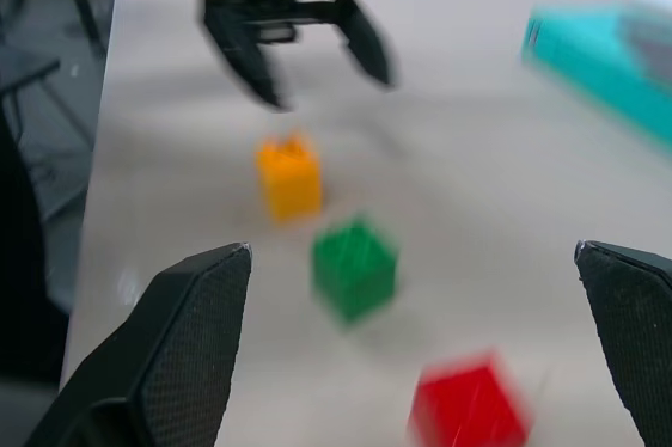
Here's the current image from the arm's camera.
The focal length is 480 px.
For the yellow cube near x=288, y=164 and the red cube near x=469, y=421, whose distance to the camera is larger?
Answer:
The yellow cube, I'd say.
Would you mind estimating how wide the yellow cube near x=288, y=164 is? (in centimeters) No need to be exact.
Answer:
Close to 3 cm.
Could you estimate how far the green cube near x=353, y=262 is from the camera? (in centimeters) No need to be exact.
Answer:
About 20 cm.
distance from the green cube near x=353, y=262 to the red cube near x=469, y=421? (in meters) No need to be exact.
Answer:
Somewhere around 0.08 m.
